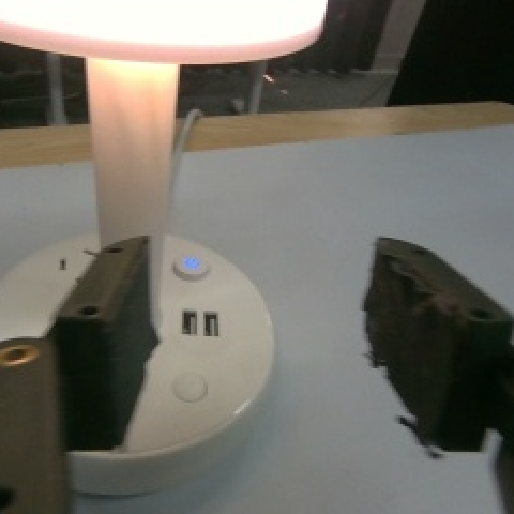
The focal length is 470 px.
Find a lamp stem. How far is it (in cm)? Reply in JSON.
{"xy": [131, 86], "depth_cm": 11.6}
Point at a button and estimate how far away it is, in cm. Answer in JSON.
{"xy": [189, 386], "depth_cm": 16.2}
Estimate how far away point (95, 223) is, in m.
0.268
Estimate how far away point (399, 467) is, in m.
0.181
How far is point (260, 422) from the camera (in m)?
0.188
